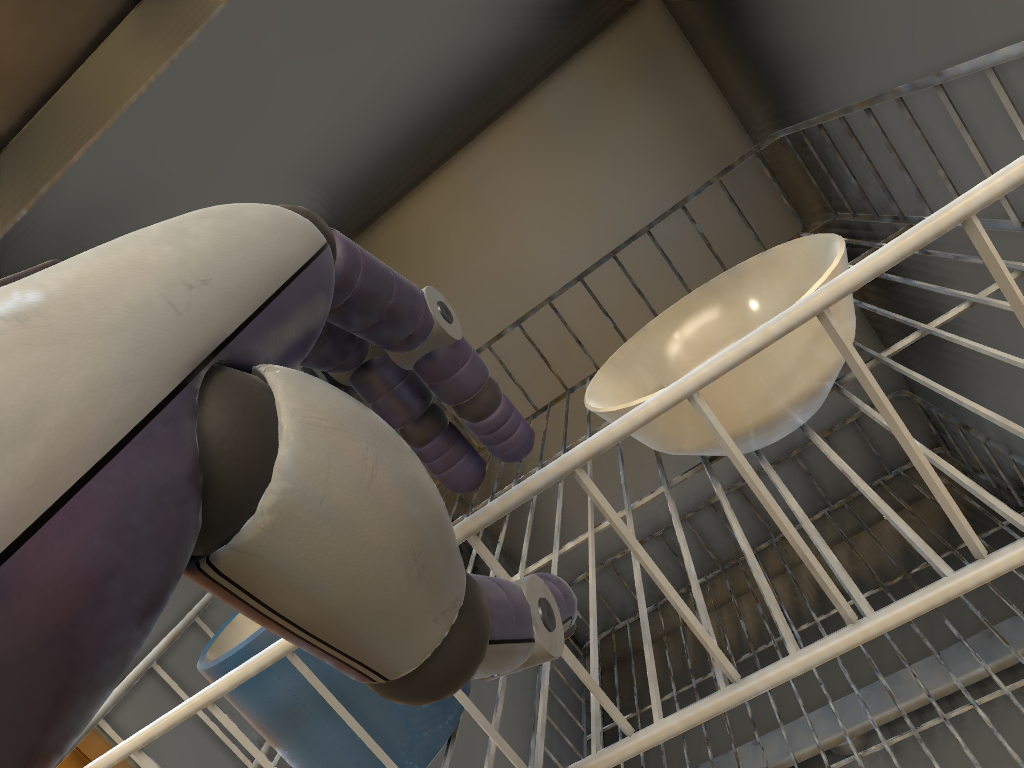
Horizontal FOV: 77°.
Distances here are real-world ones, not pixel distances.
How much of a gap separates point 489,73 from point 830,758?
0.71m

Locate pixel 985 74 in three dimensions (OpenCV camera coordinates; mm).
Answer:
(233, -153, 317)

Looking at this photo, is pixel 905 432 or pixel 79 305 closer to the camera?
pixel 79 305

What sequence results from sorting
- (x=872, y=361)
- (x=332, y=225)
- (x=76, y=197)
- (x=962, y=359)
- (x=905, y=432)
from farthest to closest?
(x=332, y=225), (x=962, y=359), (x=872, y=361), (x=76, y=197), (x=905, y=432)

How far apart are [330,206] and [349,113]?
0.18 meters

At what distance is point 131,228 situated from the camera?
1.156ft

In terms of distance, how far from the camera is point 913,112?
0.40 m

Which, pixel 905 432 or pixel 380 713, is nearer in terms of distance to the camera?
pixel 905 432

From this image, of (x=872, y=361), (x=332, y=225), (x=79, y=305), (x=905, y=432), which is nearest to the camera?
(x=79, y=305)

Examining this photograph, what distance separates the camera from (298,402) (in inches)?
3.25

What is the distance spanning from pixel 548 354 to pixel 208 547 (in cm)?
75.4

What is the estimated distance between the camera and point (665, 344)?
403 millimetres

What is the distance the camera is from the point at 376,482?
8.7cm

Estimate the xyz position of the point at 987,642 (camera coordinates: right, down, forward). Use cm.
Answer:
(43.0, 23.4, 58.1)

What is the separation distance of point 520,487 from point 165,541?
0.13 m

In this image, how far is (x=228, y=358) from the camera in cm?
8.4

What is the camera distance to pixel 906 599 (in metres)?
0.19

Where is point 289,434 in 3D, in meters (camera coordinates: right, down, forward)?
(-0.028, 0.006, 0.080)

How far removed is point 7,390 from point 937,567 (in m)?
0.22

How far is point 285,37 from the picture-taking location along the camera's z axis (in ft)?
0.94

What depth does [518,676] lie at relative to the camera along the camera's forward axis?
2.431ft

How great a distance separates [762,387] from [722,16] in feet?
1.50

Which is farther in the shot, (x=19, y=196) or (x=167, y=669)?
(x=167, y=669)
